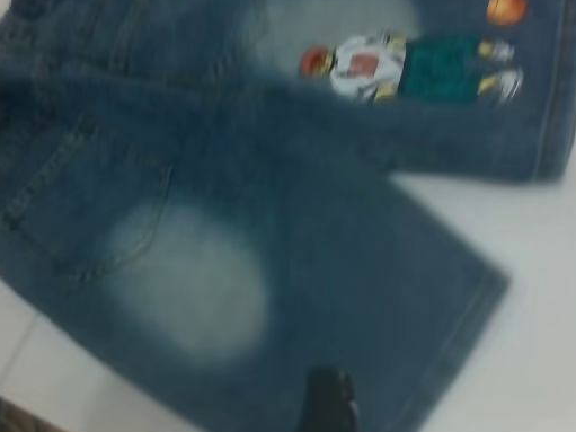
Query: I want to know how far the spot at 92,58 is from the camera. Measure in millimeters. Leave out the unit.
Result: 646
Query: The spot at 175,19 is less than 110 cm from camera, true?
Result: Yes
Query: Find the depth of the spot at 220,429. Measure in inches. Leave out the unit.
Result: 19
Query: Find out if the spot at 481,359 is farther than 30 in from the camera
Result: No
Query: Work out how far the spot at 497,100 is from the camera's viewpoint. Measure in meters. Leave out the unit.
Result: 0.53
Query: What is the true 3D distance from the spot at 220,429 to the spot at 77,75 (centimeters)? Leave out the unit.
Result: 36
